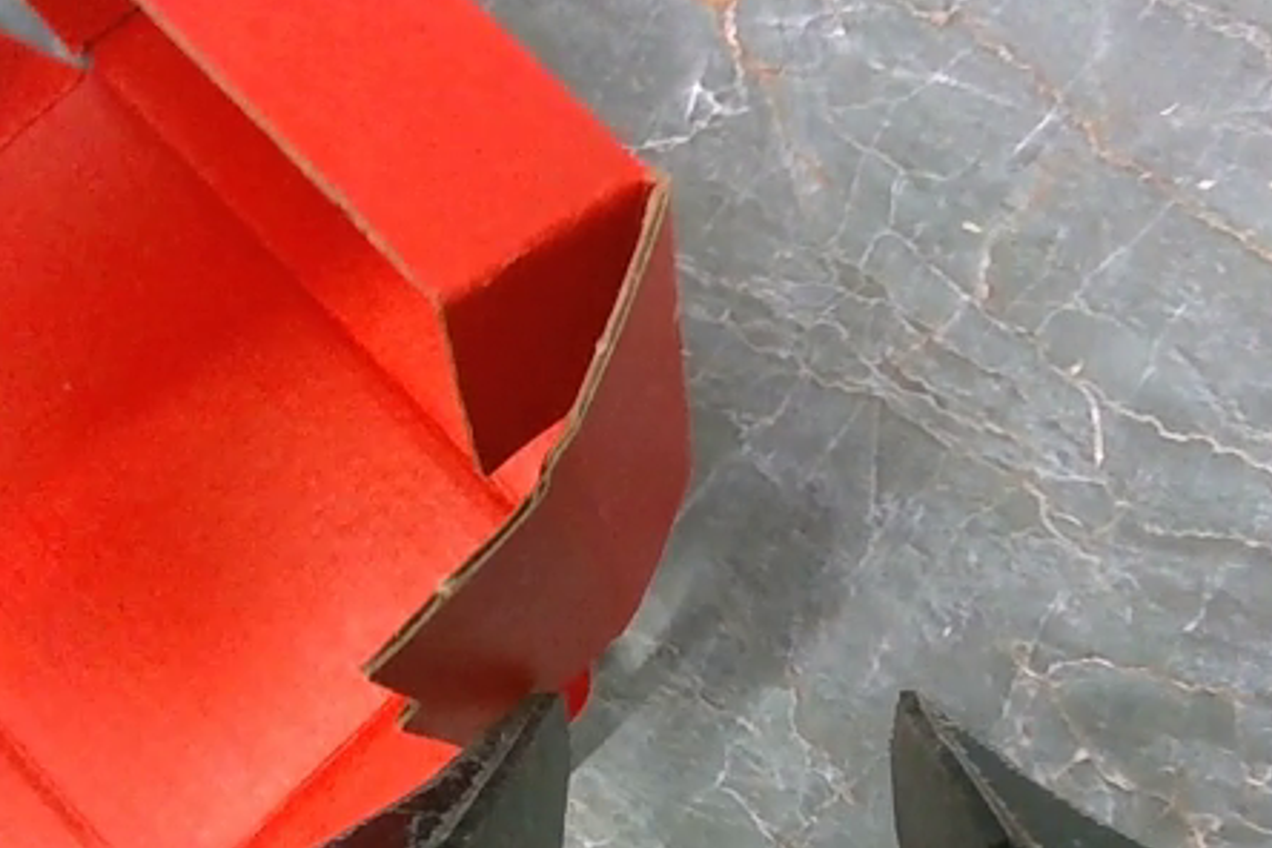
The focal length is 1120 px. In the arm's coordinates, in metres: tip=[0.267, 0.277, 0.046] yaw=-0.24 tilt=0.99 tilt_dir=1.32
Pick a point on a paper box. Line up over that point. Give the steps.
Paper box: pixel (262, 434)
Where the gripper would land: (724, 720)
Gap right in the picture ≈ -0.072 m
Gap up in the picture ≈ 0.045 m
Picture right, in the arm's axes = (cos(yaw), sin(yaw)) = (cos(-0.24), sin(-0.24)) = (0.971, -0.238)
Picture up, in the arm's axes = (-sin(yaw), cos(yaw)) = (0.238, 0.971)
Move = gap right × picture right + gap up × picture up = -0.072 × (0.971, -0.238) + 0.045 × (0.238, 0.971) = (-0.059, 0.061) m
Target = tip + move = (0.267, 0.277) + (-0.059, 0.061) = (0.208, 0.338) m
Distance to move = √((-0.059)² + 0.061²) = 0.085 m
Lined up already (within 0.02 m)? 0.085 ≥ 0.02, so no
